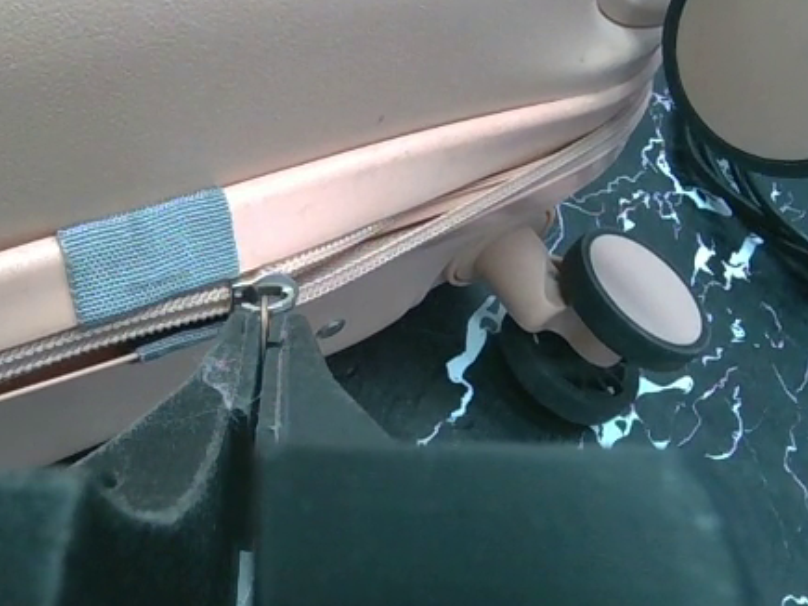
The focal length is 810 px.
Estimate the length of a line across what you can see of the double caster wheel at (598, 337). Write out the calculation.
Actual size: about 6.6 cm
Edges: (537, 399), (669, 266)
Apparent size = sqrt((669 - 537)^2 + (399 - 266)^2) = 187 px
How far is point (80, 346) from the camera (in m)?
0.147
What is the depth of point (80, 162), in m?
0.135
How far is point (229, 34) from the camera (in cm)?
13.7
